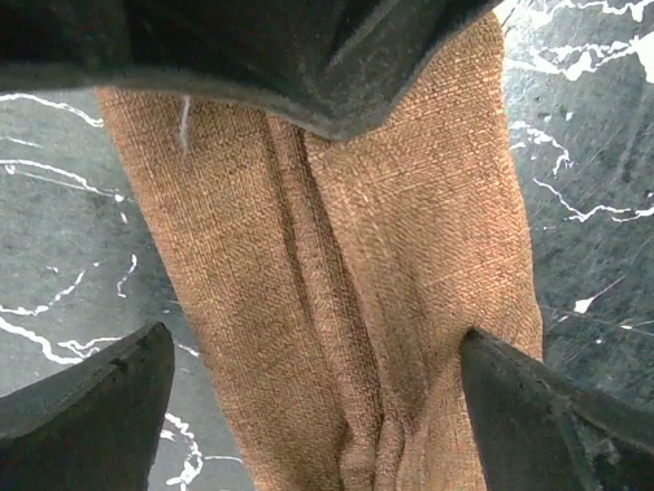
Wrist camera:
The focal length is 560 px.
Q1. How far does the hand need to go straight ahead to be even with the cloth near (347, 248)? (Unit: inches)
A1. About 0.4 inches.

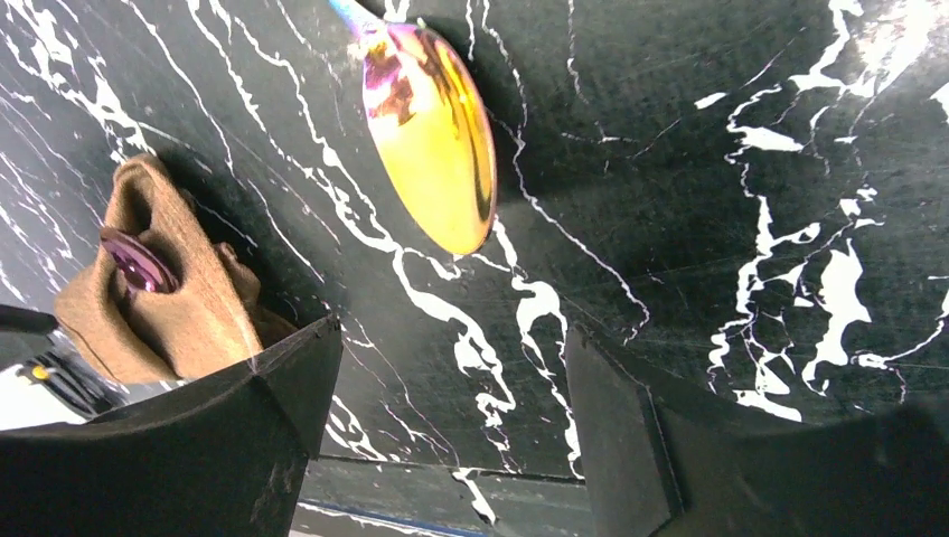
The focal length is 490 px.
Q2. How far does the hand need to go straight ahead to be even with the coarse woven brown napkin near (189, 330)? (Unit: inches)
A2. About 2.7 inches.

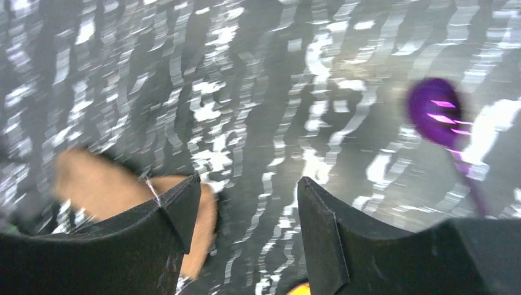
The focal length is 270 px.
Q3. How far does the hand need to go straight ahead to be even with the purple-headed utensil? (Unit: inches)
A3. About 3.0 inches.

